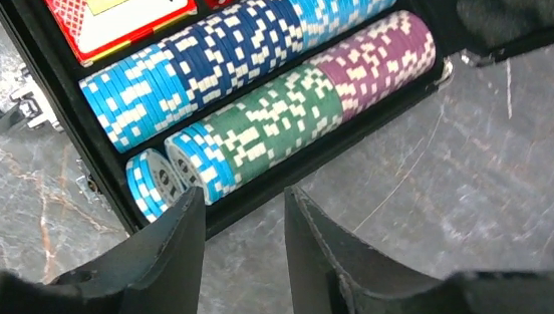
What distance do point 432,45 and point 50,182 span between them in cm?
21.8

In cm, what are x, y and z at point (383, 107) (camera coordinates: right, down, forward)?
(5.9, -2.8, 24.6)

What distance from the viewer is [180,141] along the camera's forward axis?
0.669 ft

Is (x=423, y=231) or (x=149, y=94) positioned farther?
(x=423, y=231)

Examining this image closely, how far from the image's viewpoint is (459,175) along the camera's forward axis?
30.2 centimetres

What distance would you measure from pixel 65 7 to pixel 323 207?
0.180 meters

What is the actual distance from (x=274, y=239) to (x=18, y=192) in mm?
142

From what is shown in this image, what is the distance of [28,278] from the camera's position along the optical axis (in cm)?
21.6

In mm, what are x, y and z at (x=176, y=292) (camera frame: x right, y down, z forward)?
(-20, 27, 87)

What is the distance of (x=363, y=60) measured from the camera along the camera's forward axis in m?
0.227

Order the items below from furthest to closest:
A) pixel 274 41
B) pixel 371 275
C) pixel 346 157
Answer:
pixel 346 157, pixel 274 41, pixel 371 275

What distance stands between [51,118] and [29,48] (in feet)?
0.110

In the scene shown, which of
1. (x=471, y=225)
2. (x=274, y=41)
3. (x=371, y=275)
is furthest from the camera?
(x=471, y=225)

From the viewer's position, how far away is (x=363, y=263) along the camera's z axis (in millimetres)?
82

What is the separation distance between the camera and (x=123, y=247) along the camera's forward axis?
9.1cm

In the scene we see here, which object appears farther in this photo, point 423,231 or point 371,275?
point 423,231

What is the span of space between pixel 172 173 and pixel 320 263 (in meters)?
0.151

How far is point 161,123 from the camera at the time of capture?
20.2 centimetres

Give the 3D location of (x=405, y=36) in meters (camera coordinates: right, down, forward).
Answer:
(0.069, -0.065, 0.236)

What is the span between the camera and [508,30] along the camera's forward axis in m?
0.235

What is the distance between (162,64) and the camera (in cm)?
19.5

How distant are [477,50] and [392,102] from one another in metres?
0.056

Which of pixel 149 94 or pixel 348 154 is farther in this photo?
pixel 348 154
